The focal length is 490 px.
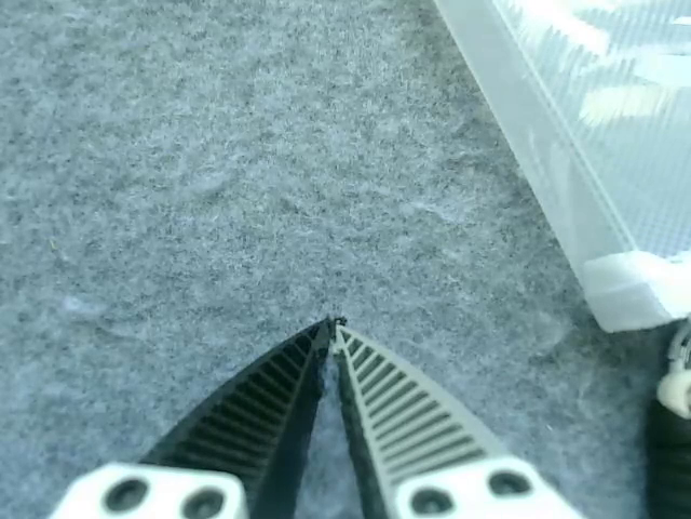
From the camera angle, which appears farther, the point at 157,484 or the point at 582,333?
the point at 582,333

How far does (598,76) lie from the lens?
145 mm

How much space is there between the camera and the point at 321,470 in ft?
0.435

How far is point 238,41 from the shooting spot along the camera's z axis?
15.5 cm

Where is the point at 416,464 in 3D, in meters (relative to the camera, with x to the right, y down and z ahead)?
(0.012, 0.034, 0.081)

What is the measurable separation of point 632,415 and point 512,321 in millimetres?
39

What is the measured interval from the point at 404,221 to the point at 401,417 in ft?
0.214

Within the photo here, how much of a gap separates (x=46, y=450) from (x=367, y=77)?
0.143m

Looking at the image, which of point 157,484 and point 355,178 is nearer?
point 157,484

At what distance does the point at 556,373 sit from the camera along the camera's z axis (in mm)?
134

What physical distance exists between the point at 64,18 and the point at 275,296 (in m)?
0.116

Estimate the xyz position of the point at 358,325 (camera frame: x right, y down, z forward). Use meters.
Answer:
(0.004, 0.019, 0.139)

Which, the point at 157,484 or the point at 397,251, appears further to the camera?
the point at 397,251

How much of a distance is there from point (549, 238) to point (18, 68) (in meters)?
0.174

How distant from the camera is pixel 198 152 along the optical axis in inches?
5.88

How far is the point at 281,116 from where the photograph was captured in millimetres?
150

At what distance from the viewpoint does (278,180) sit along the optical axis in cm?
14.7

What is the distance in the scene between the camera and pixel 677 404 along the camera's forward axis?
119 mm

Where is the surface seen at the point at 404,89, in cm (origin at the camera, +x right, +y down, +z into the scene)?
(1.8, -5.2, 15.0)

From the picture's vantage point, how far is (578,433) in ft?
0.429

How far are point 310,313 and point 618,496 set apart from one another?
0.311ft
